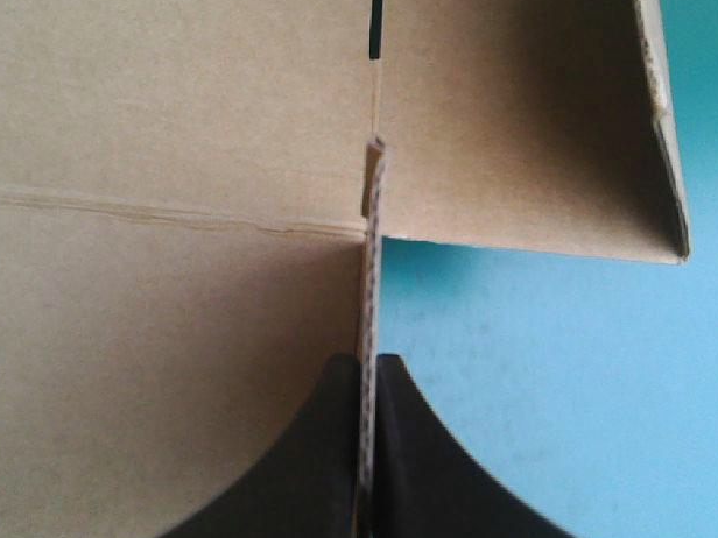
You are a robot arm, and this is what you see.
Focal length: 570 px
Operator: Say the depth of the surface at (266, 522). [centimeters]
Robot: Roughly 6.5 centimeters.
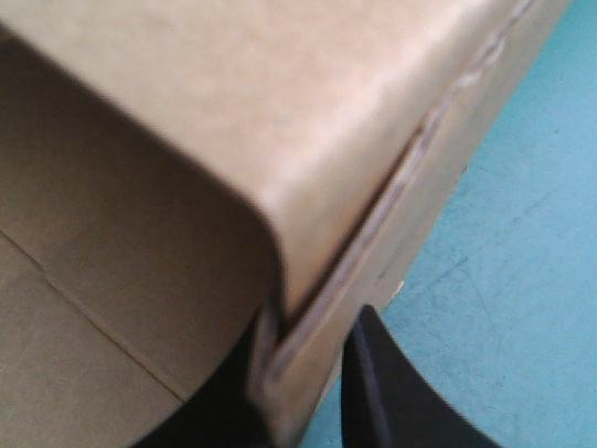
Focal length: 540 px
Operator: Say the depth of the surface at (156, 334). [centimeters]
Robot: Roughly 22.6 centimeters.
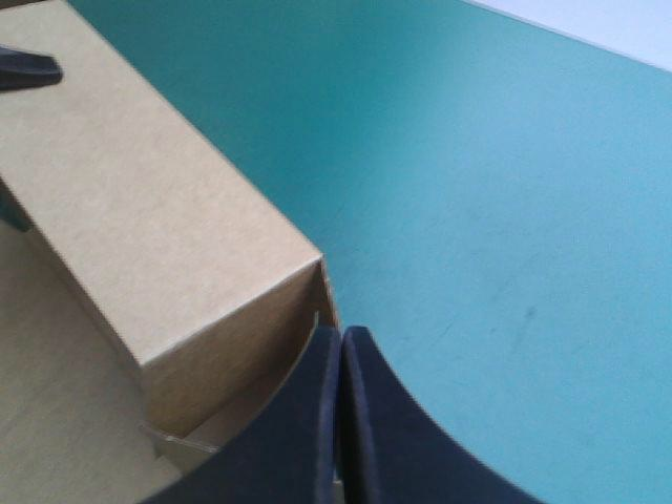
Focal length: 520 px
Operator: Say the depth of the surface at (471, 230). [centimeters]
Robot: Roughly 48.5 centimeters.
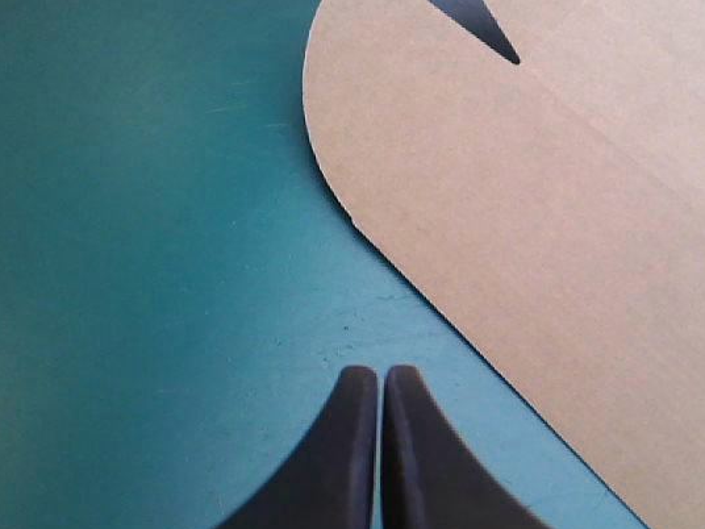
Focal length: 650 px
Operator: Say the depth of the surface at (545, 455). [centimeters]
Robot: Roughly 24.7 centimeters.
